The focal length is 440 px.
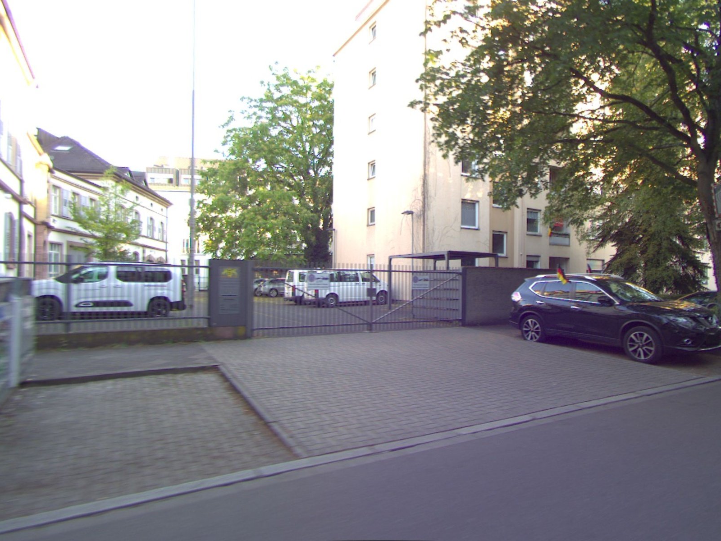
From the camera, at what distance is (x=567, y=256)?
28.5 metres

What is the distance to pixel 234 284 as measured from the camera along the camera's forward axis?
10.2m

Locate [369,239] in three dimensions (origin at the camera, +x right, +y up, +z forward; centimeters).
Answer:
(58, 183, 2758)

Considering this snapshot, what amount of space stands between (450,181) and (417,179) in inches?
82.4

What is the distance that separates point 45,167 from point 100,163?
9471 mm

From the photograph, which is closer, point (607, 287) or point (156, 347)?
point (156, 347)

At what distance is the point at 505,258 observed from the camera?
26196 millimetres

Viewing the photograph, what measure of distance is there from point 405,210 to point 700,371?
654 inches

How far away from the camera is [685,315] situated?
27.0ft

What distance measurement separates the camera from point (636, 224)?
21873 millimetres

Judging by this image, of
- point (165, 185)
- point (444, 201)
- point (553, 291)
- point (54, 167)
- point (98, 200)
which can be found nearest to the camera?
point (553, 291)

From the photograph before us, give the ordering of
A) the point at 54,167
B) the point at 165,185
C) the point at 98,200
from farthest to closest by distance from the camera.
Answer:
the point at 165,185, the point at 98,200, the point at 54,167

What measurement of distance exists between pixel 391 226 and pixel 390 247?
3.83ft

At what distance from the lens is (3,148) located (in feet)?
55.8

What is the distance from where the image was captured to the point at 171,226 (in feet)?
205

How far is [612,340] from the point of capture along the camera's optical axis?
357 inches

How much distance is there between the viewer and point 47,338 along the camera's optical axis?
338 inches

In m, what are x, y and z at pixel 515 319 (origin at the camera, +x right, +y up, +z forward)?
(4.05, -1.22, 11.35)

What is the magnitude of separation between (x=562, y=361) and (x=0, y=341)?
8.24 meters

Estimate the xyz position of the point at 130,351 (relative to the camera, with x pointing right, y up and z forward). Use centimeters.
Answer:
(-424, -145, 844)

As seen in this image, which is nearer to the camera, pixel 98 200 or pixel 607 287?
pixel 607 287

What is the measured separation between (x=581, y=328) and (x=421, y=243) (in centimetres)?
1357
